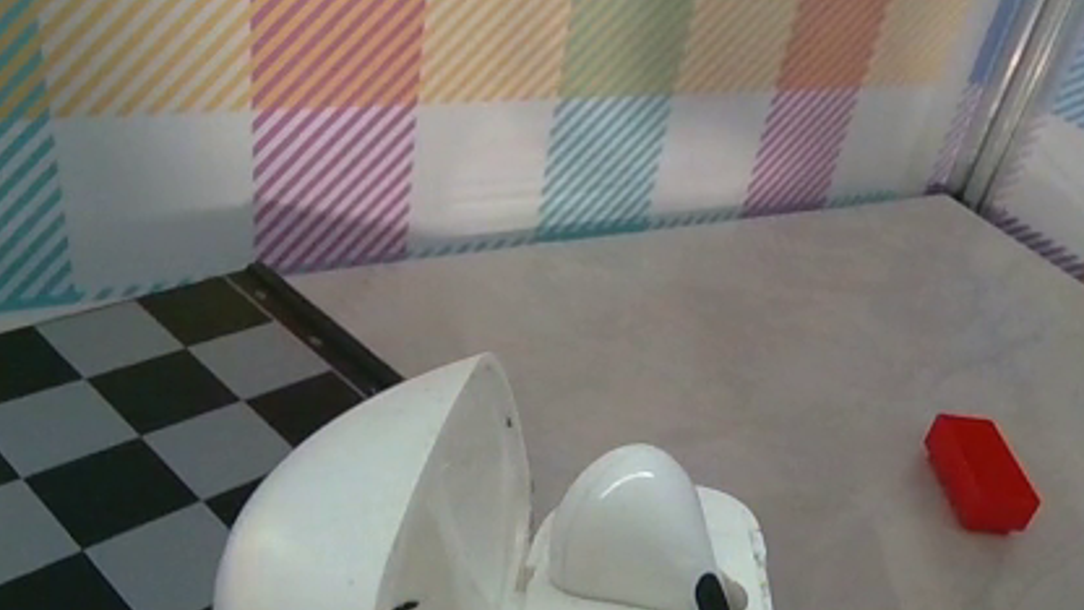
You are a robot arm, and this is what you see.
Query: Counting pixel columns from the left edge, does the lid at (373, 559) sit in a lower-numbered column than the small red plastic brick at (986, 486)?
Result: Yes.
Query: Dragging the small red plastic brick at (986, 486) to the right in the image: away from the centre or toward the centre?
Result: Away from the centre.
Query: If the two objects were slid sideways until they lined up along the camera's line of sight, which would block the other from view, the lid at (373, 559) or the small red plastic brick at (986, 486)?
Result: The lid.
